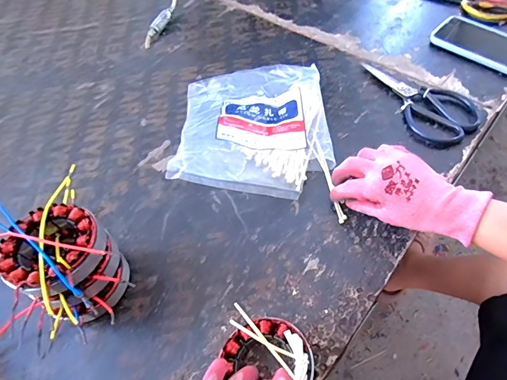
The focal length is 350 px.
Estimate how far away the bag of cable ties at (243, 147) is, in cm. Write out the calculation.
Opposite edges: (167, 164), (336, 164)
Physical size ≈ 22.9 cm
Apparent size = 336 - 167 = 169 px
Depth = focal length · physical size / apparent size = 350 · 22.9 / 169 = 47.4 cm
